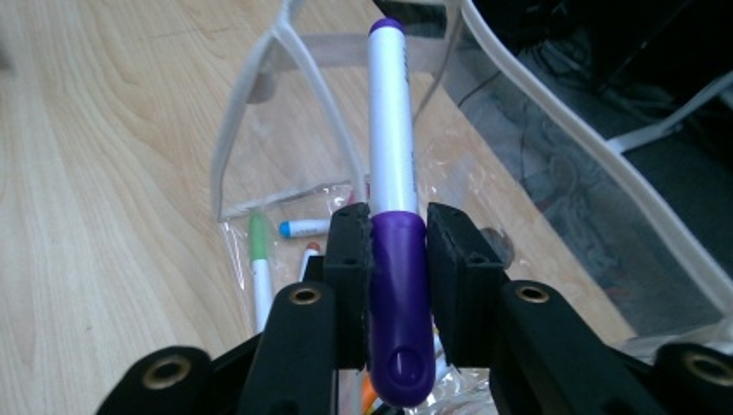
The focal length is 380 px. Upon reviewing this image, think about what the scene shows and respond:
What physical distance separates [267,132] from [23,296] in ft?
0.808

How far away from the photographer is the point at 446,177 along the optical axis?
431 mm

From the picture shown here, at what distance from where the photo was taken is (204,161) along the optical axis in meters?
0.372

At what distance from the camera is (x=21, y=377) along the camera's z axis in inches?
10.33

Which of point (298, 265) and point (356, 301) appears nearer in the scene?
point (356, 301)

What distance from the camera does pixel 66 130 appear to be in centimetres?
35.6

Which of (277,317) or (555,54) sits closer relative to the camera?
(277,317)

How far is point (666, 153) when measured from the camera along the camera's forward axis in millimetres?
1583

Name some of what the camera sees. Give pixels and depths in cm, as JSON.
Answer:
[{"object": "purple marker", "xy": [393, 199], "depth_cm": 10.8}]

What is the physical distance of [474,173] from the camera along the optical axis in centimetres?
44.2

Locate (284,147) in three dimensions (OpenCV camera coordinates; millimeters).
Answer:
(-86, -64, 400)

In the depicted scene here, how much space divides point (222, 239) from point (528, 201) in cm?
33.8

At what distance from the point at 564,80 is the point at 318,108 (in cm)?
163.7

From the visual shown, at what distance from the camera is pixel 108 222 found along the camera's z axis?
0.324m

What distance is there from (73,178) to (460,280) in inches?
15.22

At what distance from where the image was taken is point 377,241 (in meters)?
0.099

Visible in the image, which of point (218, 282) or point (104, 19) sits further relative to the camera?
point (104, 19)

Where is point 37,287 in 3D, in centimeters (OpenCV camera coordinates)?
(-25.5, 6.2, 28.9)
